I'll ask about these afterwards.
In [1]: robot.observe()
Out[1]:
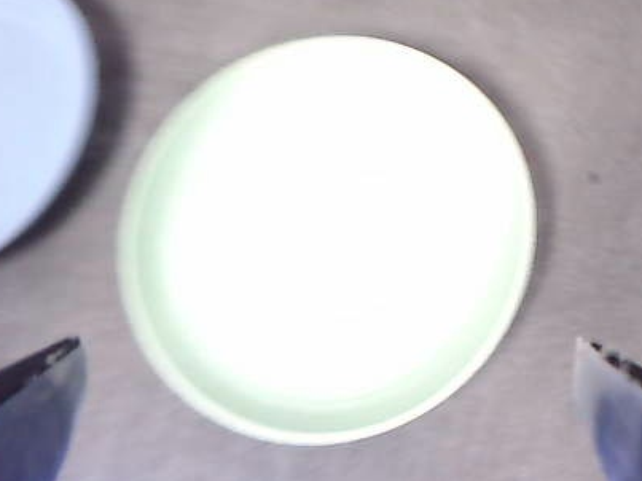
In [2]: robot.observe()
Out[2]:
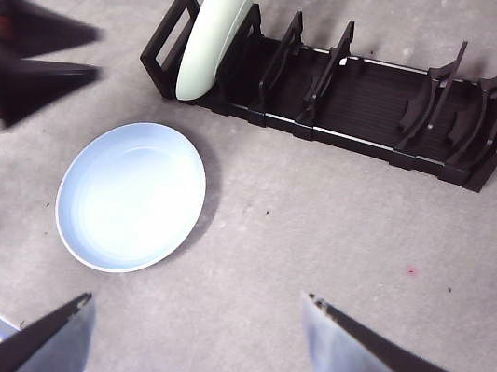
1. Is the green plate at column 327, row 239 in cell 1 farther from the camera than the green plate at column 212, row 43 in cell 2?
No
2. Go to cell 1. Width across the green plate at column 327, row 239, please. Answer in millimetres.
214
